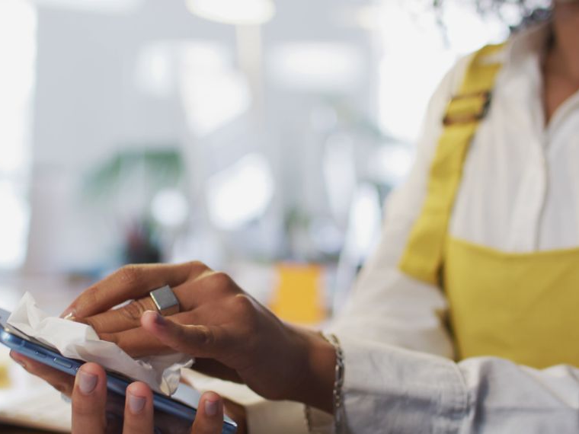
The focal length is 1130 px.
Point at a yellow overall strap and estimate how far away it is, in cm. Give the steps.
Pixel: (449, 167)
Opposite edges: (416, 278), (487, 46)
Size in pixels = √((487 - 416)² + (278 - 46)²) = 243 px
True size ≈ 22.8 cm
Distance from the camera = focal length × true size / size in pixels = 1130 × 22.8 / 243 = 106.0 cm
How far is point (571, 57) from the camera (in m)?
1.083
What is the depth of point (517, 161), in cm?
103.9
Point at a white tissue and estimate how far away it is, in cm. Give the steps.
Pixel: (95, 347)
Opposite edges: (11, 314), (179, 380)
Size in pixels = √((179 - 11)² + (380 - 314)²) = 180 px
True size ≈ 10.1 cm
Distance from the camera = focal length × true size / size in pixels = 1130 × 10.1 / 180 = 63.4 cm
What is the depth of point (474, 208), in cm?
104.0
